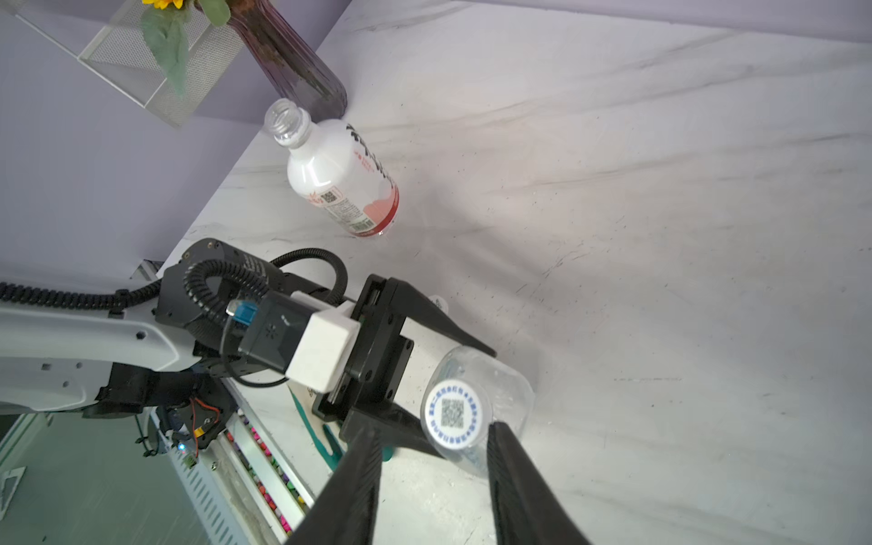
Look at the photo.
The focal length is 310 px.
The arm nudges the white bottle cap @ (455, 423) directly toward the vase. In which image direction does the white bottle cap @ (455, 423) move, left or right?
left
If they were matching objects, which would take up more pixels in this wrist-camera shot, the vase or the white-wrapped bottle @ (337, 176)?
the white-wrapped bottle
In Hebrew reading order, which of the white bottle cap @ (455, 423) or the vase would be read last?
the vase
With focus locked on the white-wrapped bottle @ (337, 176), does the vase sit behind the focus or in front of the focus?
behind the focus
If you slide a card upward over the picture from the bottom, which of the vase or the white bottle cap @ (455, 423) disappears sooner?
the white bottle cap
Which would need a bigger patch of clear table to be put down, the white bottle cap @ (455, 423) or the white-wrapped bottle @ (337, 176)?
the white-wrapped bottle
